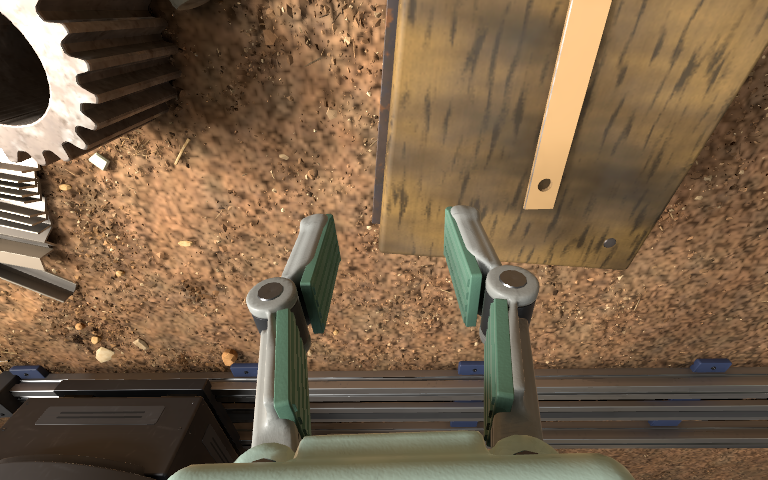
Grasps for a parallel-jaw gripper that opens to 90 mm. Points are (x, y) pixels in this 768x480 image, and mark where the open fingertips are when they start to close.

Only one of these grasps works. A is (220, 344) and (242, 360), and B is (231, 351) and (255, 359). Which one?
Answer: A

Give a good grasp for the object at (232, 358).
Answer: [[219, 349], [243, 356]]

